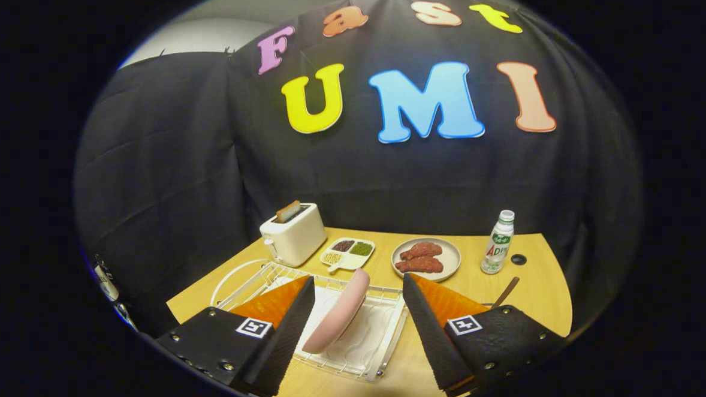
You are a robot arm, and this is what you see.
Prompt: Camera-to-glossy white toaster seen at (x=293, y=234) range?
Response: approximately 57.8 cm

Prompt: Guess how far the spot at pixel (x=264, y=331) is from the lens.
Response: approximately 6.0 cm

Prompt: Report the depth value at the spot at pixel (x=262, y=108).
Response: approximately 81.0 cm

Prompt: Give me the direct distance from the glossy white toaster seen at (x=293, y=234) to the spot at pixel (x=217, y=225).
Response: approximately 61.2 cm

